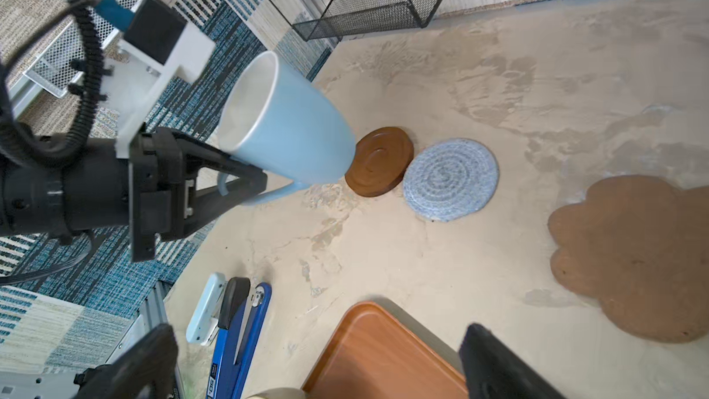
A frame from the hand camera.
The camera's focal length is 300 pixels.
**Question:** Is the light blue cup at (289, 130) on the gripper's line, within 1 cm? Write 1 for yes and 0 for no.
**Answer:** 0

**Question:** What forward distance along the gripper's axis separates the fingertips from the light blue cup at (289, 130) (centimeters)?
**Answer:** 14.9

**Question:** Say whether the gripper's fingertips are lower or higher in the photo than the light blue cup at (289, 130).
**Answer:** lower

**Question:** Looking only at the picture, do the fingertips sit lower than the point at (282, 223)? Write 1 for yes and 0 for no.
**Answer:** 1

